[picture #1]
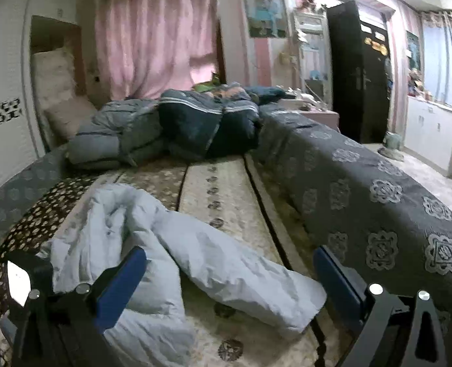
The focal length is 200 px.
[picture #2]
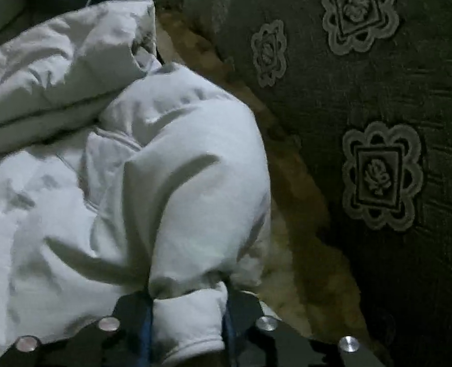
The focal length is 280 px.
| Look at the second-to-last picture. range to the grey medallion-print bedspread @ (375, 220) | 292 millimetres. |
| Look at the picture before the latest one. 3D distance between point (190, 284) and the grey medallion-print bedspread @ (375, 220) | 415 millimetres. |
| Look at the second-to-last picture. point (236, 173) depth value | 922 millimetres. |
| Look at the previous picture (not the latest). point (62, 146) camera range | 1165 millimetres. |
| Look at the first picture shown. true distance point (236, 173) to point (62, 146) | 1372 millimetres. |
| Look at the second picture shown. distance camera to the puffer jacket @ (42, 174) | 165 millimetres. |
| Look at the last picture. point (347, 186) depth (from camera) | 198 millimetres. |
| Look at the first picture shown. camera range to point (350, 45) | 1490 millimetres. |
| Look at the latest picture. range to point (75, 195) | 149 millimetres. |
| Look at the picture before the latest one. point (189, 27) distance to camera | 1544 millimetres. |
